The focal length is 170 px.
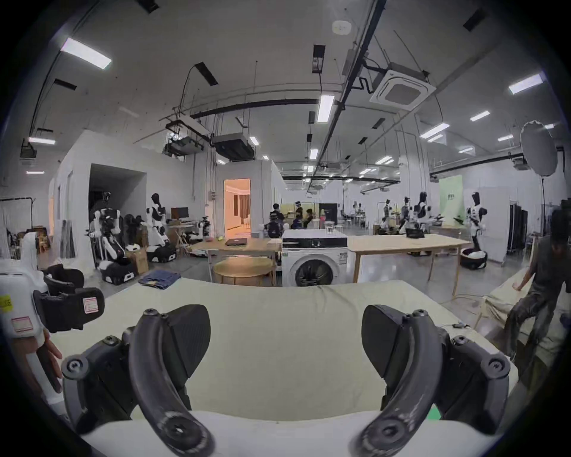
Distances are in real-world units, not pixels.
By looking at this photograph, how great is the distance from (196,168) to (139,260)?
14.387 ft

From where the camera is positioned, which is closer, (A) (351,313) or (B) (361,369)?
(B) (361,369)

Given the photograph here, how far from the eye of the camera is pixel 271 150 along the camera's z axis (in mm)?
7955

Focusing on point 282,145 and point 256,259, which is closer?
point 256,259

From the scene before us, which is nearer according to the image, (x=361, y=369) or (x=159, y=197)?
(x=361, y=369)

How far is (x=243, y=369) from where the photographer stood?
0.414 metres

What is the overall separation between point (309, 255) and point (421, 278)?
2.200 metres

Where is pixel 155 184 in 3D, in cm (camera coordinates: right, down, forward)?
(-397.2, -134.2, 404.2)

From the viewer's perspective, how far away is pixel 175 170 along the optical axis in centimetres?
484.4

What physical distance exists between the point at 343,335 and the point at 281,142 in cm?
874.6

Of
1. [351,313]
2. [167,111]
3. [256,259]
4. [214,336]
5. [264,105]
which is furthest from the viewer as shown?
[167,111]

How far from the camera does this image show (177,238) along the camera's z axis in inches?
162.86

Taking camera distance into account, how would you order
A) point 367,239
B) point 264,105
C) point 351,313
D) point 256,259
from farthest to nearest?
point 264,105
point 256,259
point 367,239
point 351,313

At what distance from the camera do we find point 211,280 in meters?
1.843

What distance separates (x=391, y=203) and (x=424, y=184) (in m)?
1.633

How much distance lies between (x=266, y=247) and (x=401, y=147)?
684.6 centimetres

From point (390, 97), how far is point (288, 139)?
20.927ft

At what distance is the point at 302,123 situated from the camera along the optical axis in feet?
22.073

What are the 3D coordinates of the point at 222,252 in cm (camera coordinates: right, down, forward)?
(-60.7, 22.9, 155.1)

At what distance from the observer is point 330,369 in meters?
0.406

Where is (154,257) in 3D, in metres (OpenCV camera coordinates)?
(-2.892, 0.634, 2.962)

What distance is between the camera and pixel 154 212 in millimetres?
2976

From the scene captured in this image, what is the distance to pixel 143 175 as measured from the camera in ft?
12.015
